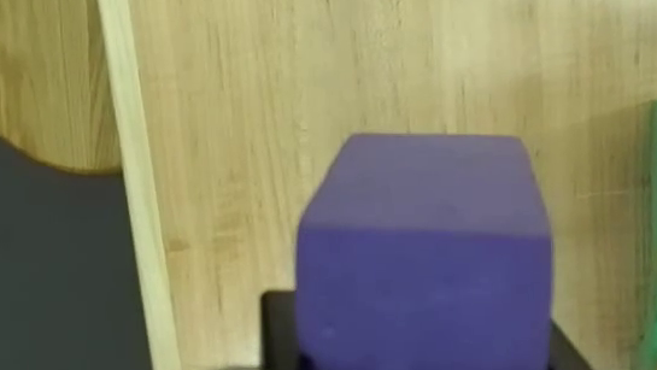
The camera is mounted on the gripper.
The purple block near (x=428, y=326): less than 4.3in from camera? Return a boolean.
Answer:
False
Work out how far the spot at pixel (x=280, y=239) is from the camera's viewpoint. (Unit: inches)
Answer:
19.2in.
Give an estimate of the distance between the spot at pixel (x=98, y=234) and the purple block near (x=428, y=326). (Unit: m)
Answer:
1.640m.
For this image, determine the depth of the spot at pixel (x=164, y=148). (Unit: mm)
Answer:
498mm.
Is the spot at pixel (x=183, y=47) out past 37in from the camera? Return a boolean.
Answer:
False
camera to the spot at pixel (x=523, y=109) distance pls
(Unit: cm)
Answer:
44.2cm.
